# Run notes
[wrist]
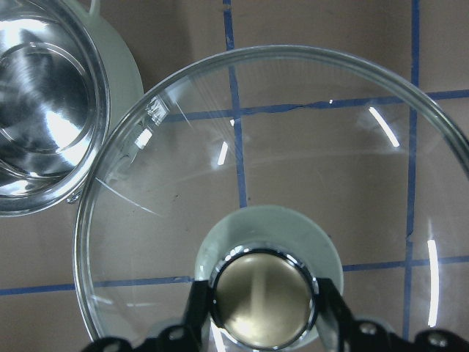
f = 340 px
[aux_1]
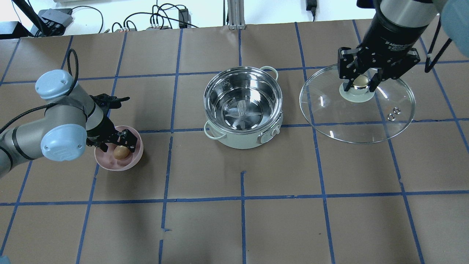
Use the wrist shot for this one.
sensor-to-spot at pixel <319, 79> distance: 44 cm
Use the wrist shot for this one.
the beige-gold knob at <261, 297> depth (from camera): 15 cm
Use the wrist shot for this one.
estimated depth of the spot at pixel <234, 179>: 47 cm
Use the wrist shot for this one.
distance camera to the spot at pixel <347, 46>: 44 cm
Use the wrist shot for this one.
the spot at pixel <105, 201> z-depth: 22 cm
